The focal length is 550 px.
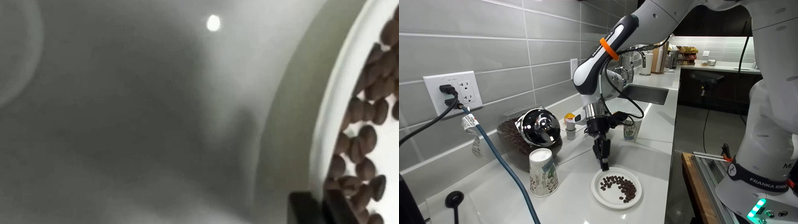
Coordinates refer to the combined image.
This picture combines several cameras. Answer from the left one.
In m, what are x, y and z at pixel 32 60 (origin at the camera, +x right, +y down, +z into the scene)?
(-0.033, -0.010, 0.113)

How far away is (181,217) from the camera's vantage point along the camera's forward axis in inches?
5.90

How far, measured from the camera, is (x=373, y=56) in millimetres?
182

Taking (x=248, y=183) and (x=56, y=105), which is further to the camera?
(x=248, y=183)

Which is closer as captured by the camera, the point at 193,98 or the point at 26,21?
the point at 26,21

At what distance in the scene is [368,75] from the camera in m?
0.18

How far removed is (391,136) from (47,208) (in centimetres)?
14.0

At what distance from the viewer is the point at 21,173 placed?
116 millimetres

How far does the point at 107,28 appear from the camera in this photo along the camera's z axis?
123mm

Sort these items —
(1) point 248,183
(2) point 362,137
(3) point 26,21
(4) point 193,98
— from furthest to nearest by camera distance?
(2) point 362,137 → (1) point 248,183 → (4) point 193,98 → (3) point 26,21

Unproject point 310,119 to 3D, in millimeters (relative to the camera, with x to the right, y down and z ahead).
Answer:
(34, 3, 166)

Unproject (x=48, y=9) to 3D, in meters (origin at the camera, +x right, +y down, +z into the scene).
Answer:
(-0.030, -0.020, 0.113)

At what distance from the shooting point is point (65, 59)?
0.12m

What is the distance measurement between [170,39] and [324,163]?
6.0cm

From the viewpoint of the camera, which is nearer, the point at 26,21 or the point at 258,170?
the point at 26,21

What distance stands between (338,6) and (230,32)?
4.4cm

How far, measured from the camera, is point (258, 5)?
152mm

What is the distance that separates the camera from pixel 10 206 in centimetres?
11.6

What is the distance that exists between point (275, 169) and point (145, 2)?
67 millimetres

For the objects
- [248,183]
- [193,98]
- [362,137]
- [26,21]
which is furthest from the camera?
[362,137]

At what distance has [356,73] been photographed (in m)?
0.17

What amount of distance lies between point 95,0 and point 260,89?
0.06m
